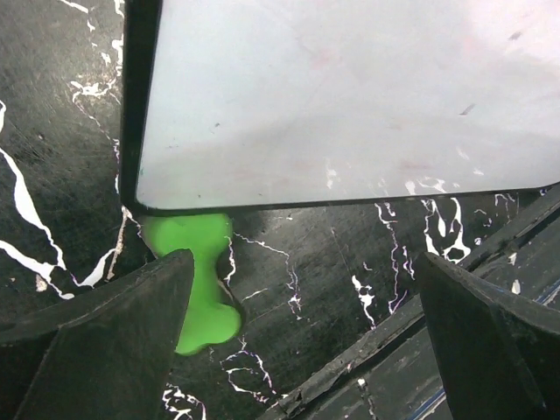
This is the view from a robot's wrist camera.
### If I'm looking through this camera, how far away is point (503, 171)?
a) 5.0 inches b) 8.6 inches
b

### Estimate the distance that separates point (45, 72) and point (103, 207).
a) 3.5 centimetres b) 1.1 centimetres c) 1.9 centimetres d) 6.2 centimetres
d

